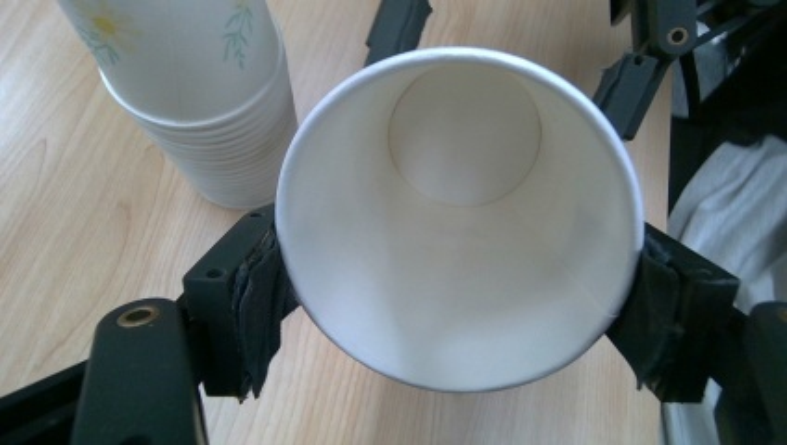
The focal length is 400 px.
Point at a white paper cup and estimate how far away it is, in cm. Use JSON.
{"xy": [461, 206], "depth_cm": 15.4}
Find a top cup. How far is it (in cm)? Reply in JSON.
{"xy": [184, 52], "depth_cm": 12.8}
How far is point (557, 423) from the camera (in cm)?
23.7
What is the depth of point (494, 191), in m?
0.15
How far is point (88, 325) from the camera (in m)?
0.22
